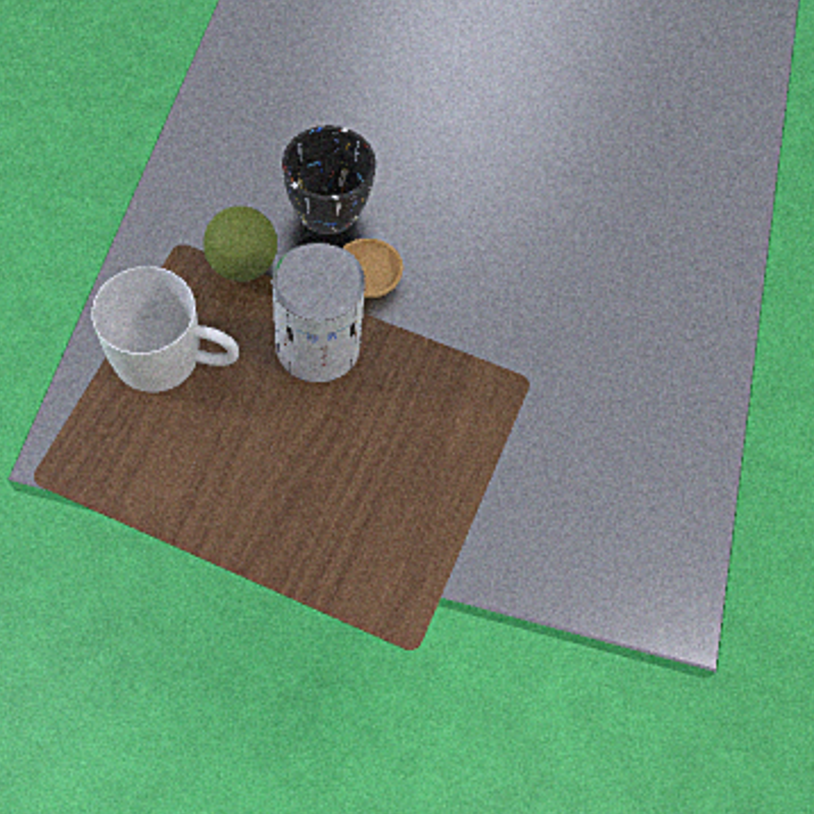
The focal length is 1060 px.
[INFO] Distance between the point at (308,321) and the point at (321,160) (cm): 23 centimeters
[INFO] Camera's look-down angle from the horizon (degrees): 62 degrees
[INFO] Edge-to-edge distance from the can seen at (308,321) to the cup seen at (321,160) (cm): 7 centimeters
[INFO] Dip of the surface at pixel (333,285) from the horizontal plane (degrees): 0 degrees
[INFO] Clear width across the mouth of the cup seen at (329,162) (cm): 7 centimeters
